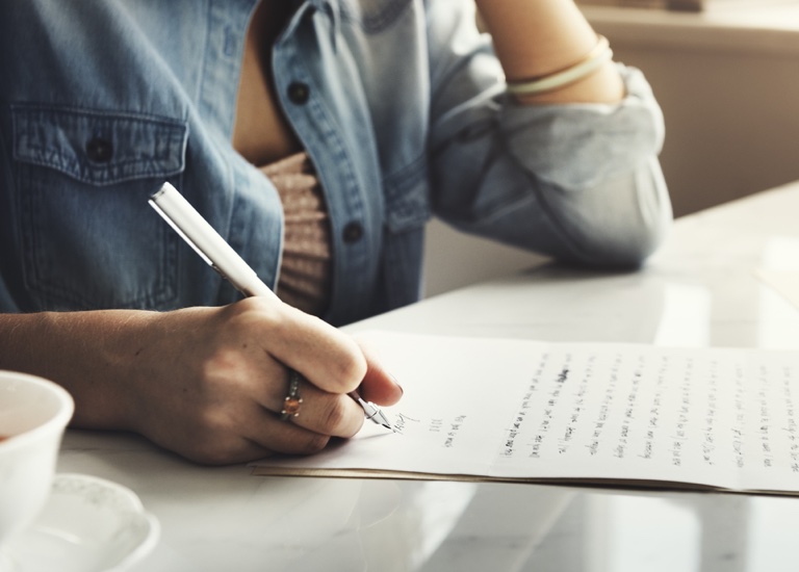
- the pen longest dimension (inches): 5.6
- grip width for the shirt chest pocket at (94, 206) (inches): 4.3
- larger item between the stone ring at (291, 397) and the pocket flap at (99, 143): pocket flap
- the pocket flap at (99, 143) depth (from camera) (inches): 34.3
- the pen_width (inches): 0.4
